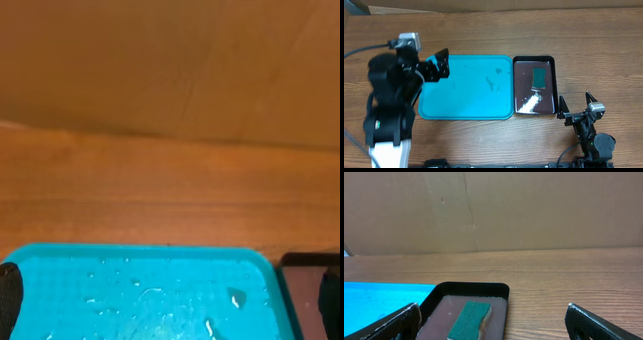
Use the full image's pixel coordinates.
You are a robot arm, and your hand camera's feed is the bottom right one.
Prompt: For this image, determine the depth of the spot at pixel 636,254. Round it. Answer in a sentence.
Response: The spot at pixel 636,254 sits 49 cm from the camera.

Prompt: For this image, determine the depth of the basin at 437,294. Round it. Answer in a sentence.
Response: The basin at 437,294 sits 38 cm from the camera.

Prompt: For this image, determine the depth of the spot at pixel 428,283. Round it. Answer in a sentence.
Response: The spot at pixel 428,283 sits 47 cm from the camera.

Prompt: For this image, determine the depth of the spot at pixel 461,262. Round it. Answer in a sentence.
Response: The spot at pixel 461,262 sits 59 cm from the camera.

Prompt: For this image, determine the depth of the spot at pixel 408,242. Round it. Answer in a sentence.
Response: The spot at pixel 408,242 sits 70 cm from the camera.

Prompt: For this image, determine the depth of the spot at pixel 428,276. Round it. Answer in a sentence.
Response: The spot at pixel 428,276 sits 51 cm from the camera.

